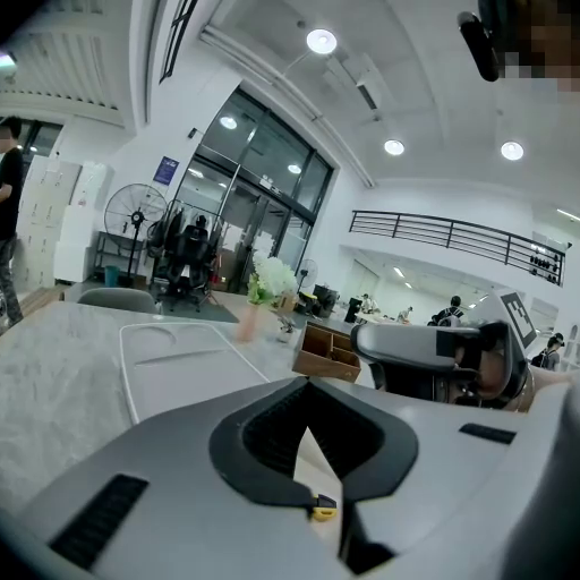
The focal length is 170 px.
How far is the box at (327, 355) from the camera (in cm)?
56.8
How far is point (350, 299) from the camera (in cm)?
636.3
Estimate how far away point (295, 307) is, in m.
4.524
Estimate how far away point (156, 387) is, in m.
0.166
